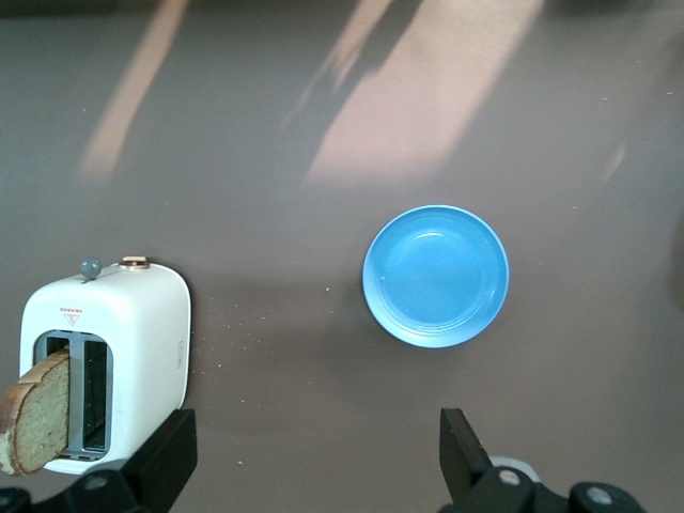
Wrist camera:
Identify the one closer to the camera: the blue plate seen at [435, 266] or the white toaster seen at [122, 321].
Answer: the white toaster
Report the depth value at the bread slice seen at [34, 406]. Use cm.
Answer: 40.7 centimetres
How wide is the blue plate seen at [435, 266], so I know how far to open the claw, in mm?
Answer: 198 millimetres
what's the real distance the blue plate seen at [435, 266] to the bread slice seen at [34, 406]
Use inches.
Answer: 19.2 inches
